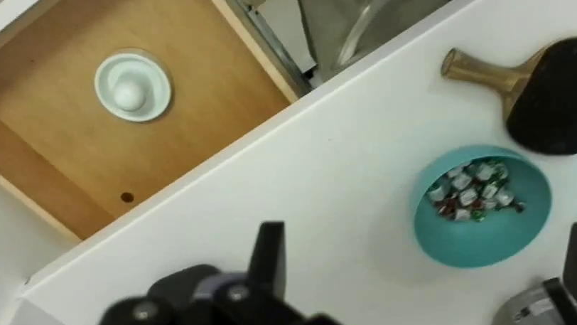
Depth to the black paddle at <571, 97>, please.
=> The camera is 59.9 cm from the black paddle at <571, 97>.
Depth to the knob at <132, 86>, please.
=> The camera is 72.6 cm from the knob at <132, 86>.
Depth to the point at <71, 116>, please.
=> The camera is 76.7 cm from the point at <71, 116>.
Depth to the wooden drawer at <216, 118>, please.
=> The camera is 78.5 cm from the wooden drawer at <216, 118>.
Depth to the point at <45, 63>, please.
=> The camera is 73.1 cm from the point at <45, 63>.
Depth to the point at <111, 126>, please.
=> The camera is 77.9 cm from the point at <111, 126>.
